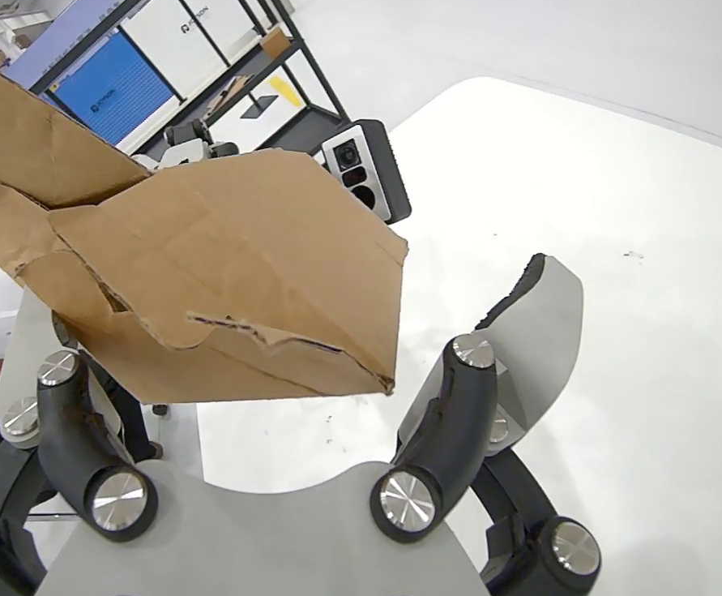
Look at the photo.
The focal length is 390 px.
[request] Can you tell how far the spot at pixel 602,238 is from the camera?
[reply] 0.376 m
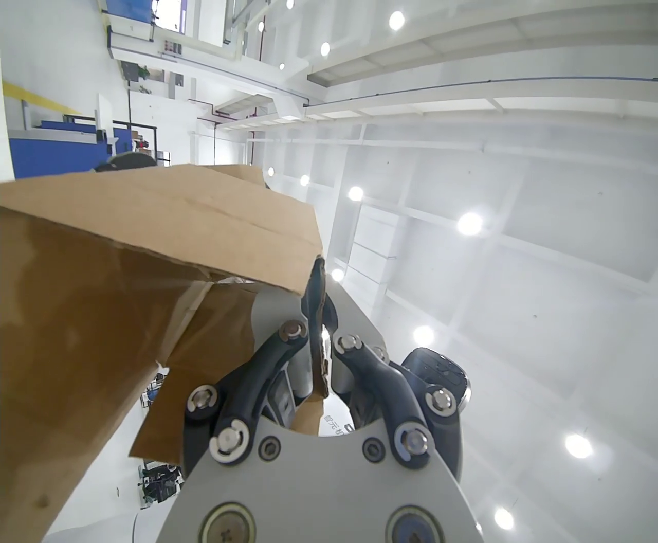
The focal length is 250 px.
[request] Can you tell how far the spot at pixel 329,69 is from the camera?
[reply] 7.566 m
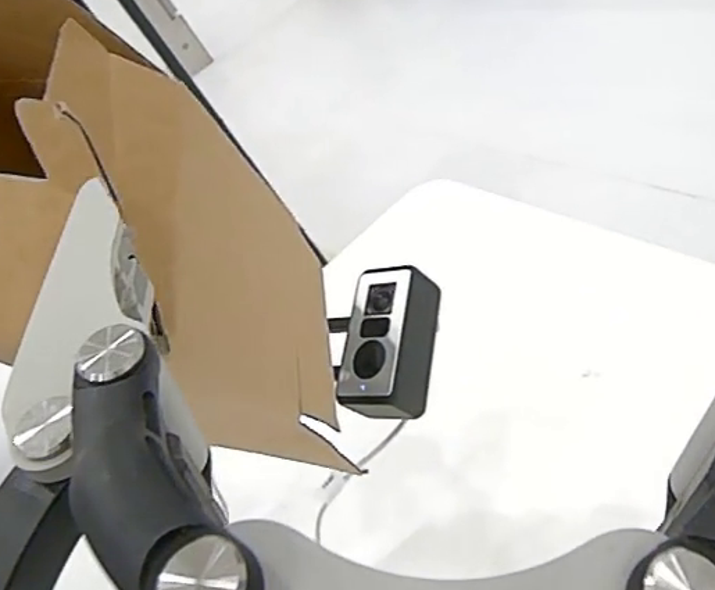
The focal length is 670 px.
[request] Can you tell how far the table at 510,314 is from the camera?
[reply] 0.608 m
